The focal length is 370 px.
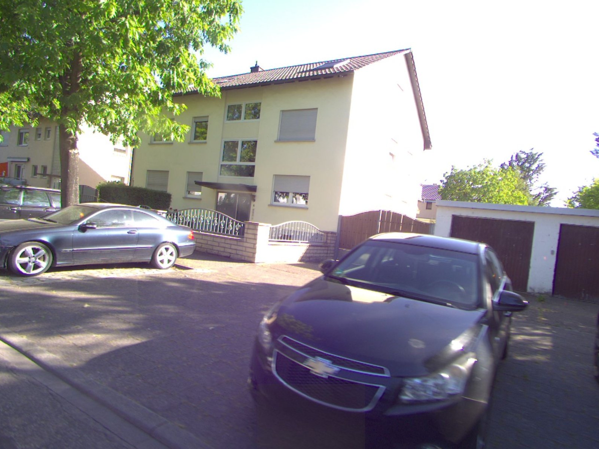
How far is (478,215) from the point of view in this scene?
1198 cm

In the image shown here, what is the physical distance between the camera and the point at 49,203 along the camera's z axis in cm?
1185

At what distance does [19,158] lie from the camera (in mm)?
30443

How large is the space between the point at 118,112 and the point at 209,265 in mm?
4762

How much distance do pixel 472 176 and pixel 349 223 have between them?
31.7m

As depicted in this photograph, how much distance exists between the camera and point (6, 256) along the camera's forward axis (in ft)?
21.8

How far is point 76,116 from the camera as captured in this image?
9.69 meters

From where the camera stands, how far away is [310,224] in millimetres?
13279

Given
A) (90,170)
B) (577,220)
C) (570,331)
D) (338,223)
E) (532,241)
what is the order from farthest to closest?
(90,170) > (338,223) > (532,241) > (577,220) > (570,331)

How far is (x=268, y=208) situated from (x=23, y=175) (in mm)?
24869

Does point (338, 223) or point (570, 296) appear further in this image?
point (338, 223)

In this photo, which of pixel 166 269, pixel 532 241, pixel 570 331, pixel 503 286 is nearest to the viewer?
pixel 503 286

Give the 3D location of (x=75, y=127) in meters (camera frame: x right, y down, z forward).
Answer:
(-5.84, -2.42, 10.00)

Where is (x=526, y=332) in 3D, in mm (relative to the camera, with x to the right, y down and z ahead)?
(3914, 1782, 6145)

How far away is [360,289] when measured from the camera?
325 cm

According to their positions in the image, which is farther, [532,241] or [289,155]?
[289,155]

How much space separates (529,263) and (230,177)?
42.9 ft

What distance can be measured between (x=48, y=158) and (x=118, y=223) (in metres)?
25.3

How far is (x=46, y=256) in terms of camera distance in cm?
703

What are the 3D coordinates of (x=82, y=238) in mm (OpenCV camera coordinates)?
(-4253, 260, 7451)

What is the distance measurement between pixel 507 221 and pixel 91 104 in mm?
12686

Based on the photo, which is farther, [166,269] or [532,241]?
[532,241]

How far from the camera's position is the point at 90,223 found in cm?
748
